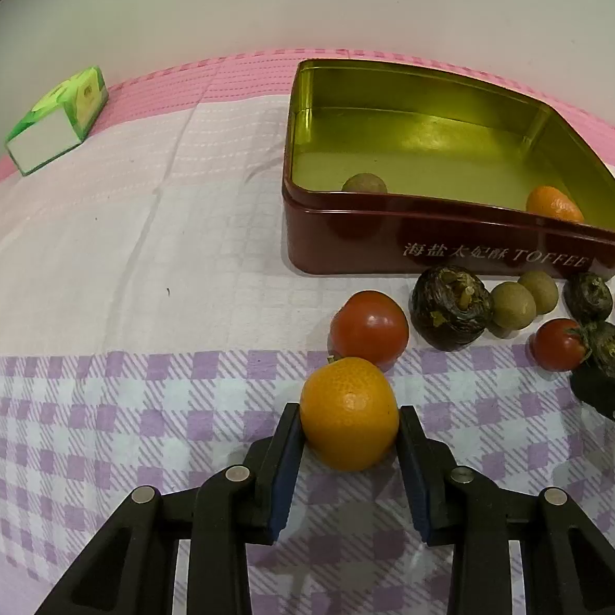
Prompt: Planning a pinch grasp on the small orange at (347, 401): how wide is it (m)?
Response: 0.033 meters

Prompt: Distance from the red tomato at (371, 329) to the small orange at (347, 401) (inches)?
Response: 1.3 inches

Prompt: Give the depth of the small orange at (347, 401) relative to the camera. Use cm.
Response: 10.0 centimeters

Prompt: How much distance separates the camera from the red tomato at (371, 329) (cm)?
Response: 12.1 centimeters

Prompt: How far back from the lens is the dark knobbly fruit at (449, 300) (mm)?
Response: 134 millimeters

